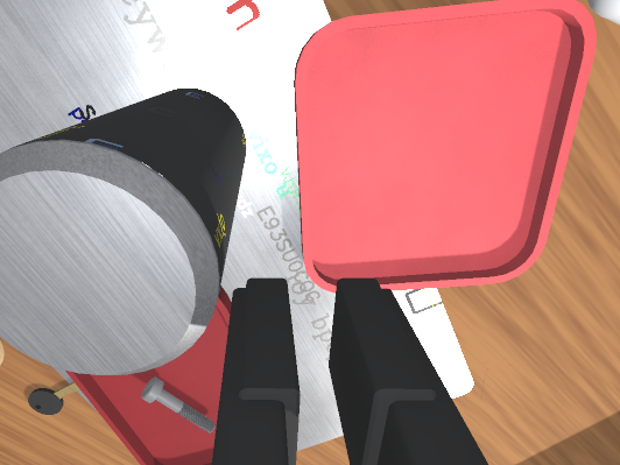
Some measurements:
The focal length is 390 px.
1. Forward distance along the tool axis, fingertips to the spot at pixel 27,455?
134mm in the pointing direction.
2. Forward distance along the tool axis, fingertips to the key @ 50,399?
130mm in the pointing direction.
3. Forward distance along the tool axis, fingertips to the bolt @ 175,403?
119mm in the pointing direction.
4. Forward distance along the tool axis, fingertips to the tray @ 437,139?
127mm in the pointing direction.
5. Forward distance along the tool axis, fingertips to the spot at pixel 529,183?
127mm in the pointing direction.
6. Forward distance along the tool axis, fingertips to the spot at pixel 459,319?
131mm in the pointing direction.
